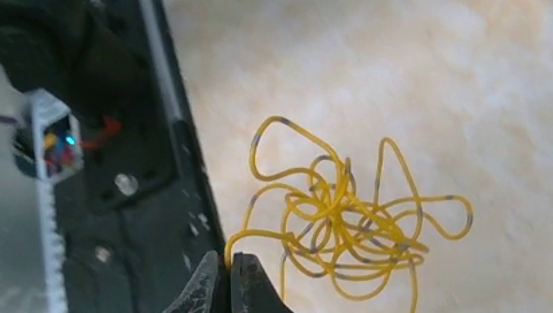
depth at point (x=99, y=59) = 39 centimetres
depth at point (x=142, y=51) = 45 centimetres
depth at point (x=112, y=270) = 38 centimetres
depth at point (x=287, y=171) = 36 centimetres
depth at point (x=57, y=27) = 33 centimetres
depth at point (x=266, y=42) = 42 centimetres
